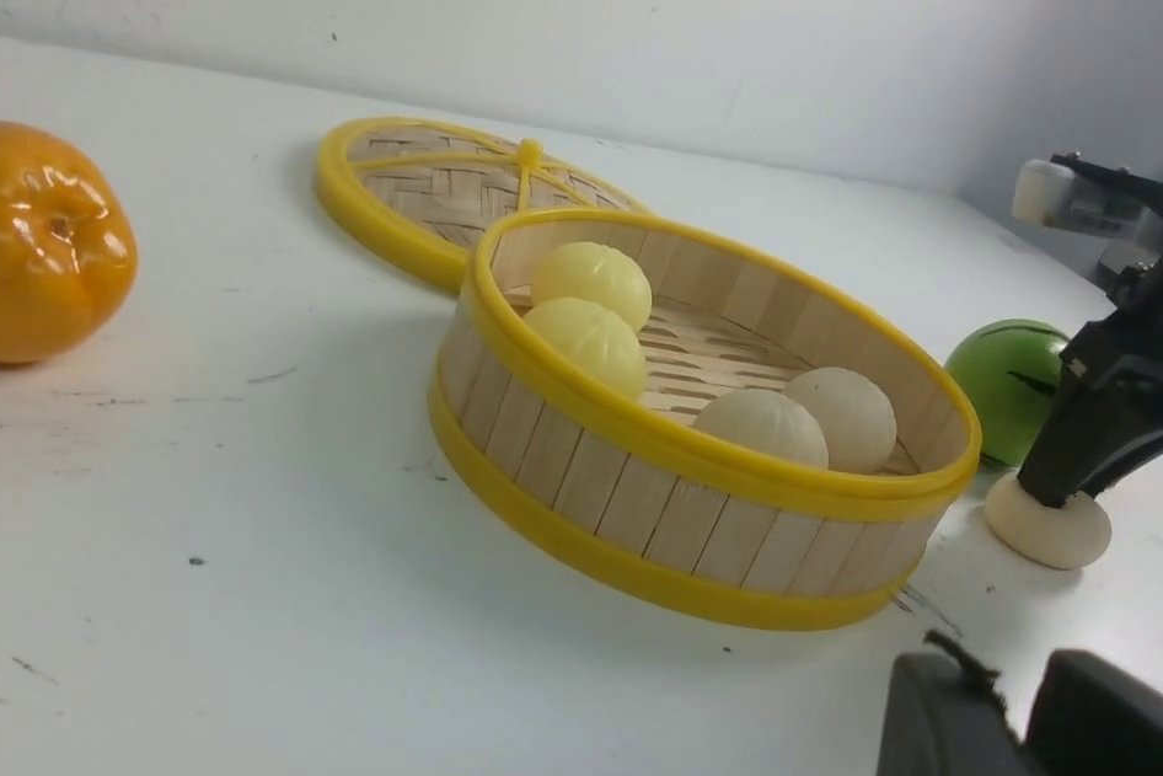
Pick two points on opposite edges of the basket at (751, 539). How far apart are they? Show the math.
Real size ~ 19.7 cm
Edge pixels: (452, 320), (934, 525)
Size in pixels = sqrt((934 - 452)**2 + (525 - 320)**2) = 524 px
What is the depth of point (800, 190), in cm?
96.3
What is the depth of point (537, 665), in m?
0.35
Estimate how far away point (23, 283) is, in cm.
35.0
